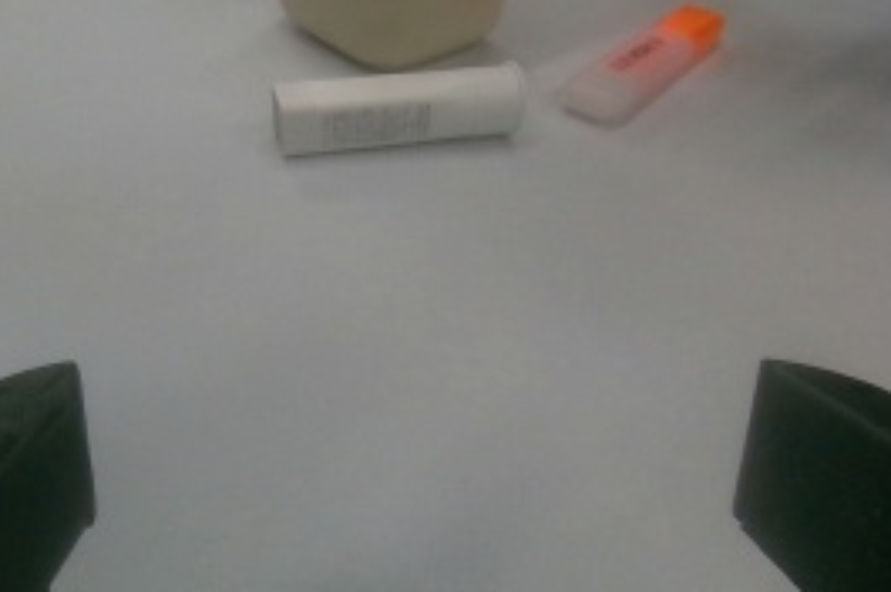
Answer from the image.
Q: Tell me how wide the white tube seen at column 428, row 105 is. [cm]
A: Somewhere near 2.3 cm.
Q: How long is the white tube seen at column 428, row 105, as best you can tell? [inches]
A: 3.4 in or so.
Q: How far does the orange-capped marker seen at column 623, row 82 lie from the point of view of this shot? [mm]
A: It's about 285 mm away.
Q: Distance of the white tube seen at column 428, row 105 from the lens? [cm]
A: Maybe 25.2 cm.
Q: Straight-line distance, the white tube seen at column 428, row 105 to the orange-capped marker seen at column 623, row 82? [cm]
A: That's roughly 9.0 cm.
